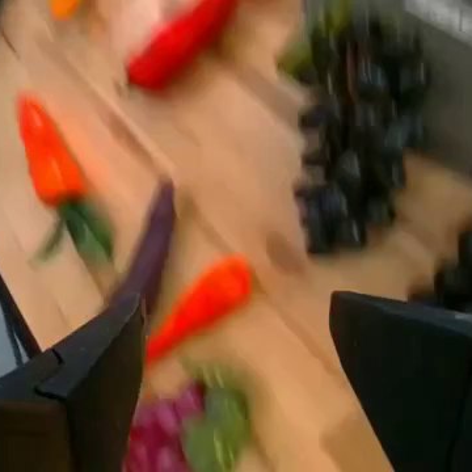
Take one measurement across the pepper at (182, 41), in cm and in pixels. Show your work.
Physical size ~ 3.0 cm
Endpoints: (167, 25), (196, 55)
Size in the image = sqrt((196 - 167)**2 + (55 - 25)**2) = 42 px
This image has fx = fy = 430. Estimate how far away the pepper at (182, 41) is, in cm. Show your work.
Depth = focal length * physical size / size in the image = 430 * 3.0 / 42 = 30.7 cm
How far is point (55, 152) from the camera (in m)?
0.40
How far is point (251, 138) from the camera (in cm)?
30.7
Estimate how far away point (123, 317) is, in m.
0.09
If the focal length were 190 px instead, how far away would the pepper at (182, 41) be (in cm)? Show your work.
Depth = focal length * physical size / size in the image = 190 * 3.0 / 42 = 13.6 cm
